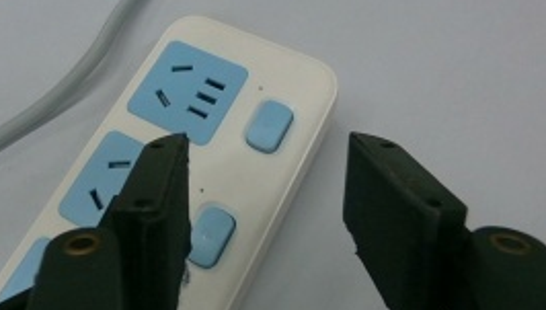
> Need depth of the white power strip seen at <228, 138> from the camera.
151 mm
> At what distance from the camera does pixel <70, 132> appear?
185 mm
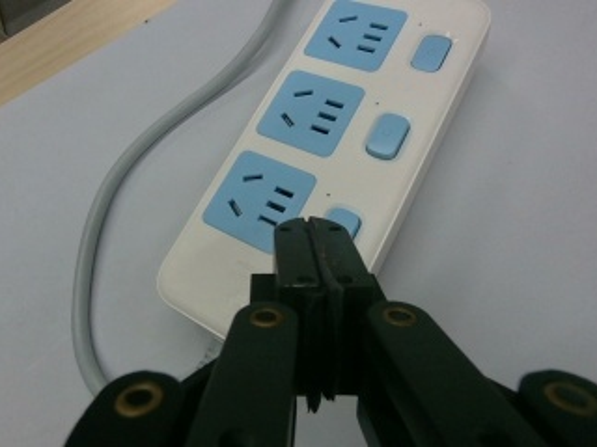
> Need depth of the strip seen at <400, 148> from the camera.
150 mm
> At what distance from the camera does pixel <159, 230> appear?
189 mm
